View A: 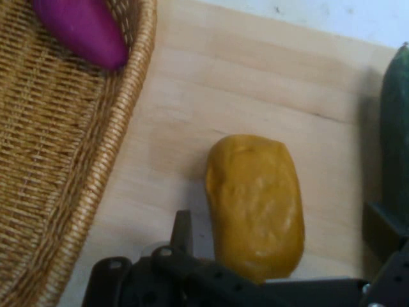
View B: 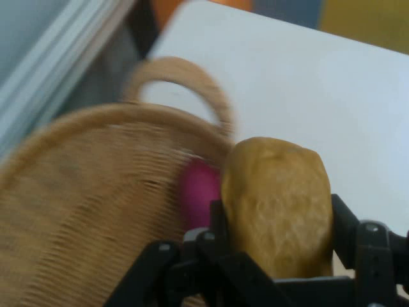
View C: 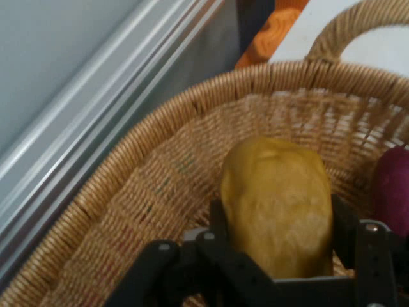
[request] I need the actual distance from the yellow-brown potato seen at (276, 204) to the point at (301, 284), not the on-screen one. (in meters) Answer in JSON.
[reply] {"result_m": 0.048}
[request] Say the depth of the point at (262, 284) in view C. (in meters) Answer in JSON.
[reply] {"result_m": 0.101}
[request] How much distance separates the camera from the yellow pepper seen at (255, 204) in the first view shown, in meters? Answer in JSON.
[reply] {"result_m": 0.213}
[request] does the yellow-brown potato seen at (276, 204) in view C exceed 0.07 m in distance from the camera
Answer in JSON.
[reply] {"result": true}
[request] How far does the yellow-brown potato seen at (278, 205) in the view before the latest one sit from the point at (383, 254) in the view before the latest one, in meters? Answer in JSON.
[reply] {"result_m": 0.048}
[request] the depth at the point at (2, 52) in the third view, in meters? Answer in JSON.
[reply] {"result_m": 0.366}
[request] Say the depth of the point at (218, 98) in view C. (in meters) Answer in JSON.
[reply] {"result_m": 0.301}
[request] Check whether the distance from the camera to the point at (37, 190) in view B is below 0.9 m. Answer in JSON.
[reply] {"result": true}
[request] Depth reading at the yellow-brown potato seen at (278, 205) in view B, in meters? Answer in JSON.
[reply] {"result_m": 0.155}
